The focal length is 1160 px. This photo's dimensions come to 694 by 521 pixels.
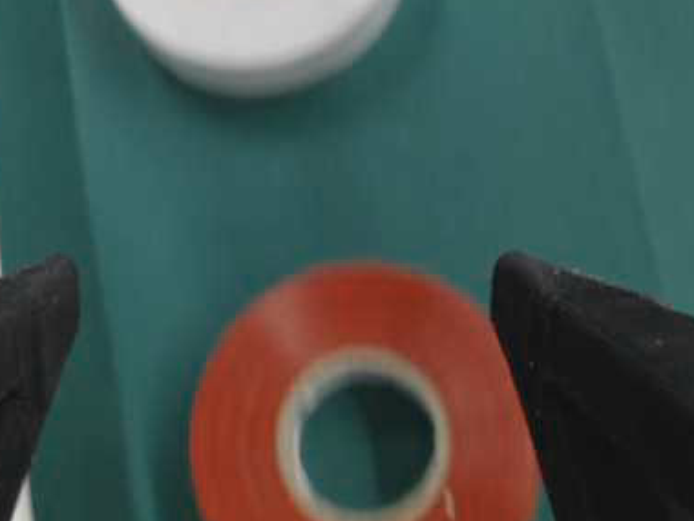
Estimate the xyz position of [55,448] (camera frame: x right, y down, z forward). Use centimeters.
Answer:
(-6.7, 4.4, 26.6)

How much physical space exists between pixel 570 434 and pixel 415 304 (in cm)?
11.1

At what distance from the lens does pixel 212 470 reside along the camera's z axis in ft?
0.806

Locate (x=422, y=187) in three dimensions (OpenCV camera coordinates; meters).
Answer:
(0.018, -0.017, 0.278)

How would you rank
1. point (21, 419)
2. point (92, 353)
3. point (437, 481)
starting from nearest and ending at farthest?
point (21, 419), point (437, 481), point (92, 353)

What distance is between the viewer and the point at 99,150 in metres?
0.284

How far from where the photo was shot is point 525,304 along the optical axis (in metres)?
0.152

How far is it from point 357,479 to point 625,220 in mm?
86

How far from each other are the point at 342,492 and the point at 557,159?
0.092 meters

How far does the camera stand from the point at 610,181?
0.276m

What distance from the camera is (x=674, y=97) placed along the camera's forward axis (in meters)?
0.281

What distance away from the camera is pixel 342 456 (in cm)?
26.2

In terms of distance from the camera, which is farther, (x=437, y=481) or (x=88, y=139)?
(x=88, y=139)

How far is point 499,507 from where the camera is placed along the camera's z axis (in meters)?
0.241

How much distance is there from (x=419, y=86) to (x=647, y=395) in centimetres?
17.9

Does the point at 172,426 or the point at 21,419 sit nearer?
the point at 21,419

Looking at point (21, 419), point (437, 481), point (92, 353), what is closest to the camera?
point (21, 419)

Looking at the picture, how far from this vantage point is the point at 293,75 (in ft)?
0.914

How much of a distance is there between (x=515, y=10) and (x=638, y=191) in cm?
5.4

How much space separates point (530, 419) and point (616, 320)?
2.6 cm

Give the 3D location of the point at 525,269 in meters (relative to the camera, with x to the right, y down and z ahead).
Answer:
(0.023, 0.001, 0.153)

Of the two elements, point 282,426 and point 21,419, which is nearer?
point 21,419

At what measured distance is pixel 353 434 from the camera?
0.263 meters
